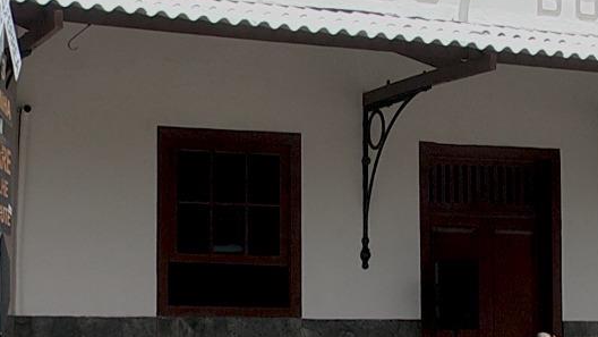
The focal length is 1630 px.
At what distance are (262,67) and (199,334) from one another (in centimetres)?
235

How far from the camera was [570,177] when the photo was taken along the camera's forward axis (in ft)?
49.5

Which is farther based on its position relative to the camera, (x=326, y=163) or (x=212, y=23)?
(x=326, y=163)

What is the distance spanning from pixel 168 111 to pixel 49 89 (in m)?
1.00

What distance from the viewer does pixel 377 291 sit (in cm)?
1426

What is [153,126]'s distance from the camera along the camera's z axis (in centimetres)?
1366

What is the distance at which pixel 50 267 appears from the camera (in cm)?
1320

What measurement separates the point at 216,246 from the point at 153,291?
0.68 m

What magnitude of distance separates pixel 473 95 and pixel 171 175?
2.98 m

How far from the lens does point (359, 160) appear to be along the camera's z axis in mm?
14309

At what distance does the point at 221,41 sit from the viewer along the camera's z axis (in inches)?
549

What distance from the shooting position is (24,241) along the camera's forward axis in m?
13.1

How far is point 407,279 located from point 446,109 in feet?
5.25

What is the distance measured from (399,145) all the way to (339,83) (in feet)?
2.60

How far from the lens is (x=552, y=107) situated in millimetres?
15092

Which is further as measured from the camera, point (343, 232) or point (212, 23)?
point (343, 232)

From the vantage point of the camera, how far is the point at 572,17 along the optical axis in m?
15.7

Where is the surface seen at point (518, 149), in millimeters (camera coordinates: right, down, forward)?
(2027, -181, 14980)

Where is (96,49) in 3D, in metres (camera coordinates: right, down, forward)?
(-1.64, -0.97, 13.52)

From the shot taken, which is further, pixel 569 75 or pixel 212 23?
pixel 569 75

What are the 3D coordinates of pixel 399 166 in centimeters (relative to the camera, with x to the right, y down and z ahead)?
(89, -2, 1451)
